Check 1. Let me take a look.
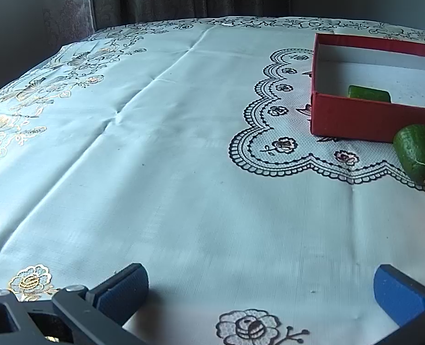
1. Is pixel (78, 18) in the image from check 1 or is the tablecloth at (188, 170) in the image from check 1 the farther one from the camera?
pixel (78, 18) in the image from check 1
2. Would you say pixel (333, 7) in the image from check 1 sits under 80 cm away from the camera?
No.
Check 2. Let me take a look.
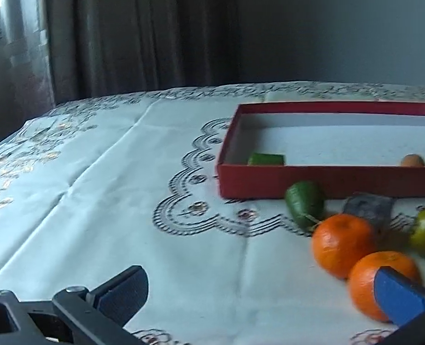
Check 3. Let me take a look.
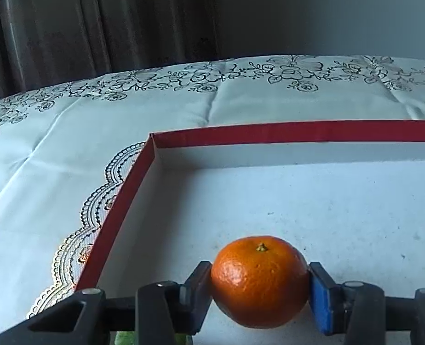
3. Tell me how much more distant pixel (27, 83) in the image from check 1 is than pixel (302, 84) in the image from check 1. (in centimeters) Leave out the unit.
12.7
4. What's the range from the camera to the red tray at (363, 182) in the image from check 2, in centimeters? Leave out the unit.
27.4
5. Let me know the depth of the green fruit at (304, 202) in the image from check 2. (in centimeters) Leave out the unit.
25.2
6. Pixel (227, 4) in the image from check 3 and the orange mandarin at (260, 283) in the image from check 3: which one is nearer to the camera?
orange mandarin at (260, 283) in the image from check 3
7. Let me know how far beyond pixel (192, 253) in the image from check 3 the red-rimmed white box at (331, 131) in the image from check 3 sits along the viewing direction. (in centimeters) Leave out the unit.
3.9
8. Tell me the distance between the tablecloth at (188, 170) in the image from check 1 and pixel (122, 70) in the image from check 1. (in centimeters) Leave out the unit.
24.9
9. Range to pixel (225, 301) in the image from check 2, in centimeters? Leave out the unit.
20.2
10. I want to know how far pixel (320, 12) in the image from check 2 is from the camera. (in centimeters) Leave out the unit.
114.6
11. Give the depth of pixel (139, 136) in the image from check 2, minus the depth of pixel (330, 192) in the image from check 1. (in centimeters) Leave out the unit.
28.2
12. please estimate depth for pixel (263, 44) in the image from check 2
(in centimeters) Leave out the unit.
132.4
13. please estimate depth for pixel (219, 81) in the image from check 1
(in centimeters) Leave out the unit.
35.1
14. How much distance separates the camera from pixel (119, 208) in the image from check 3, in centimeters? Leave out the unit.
20.7
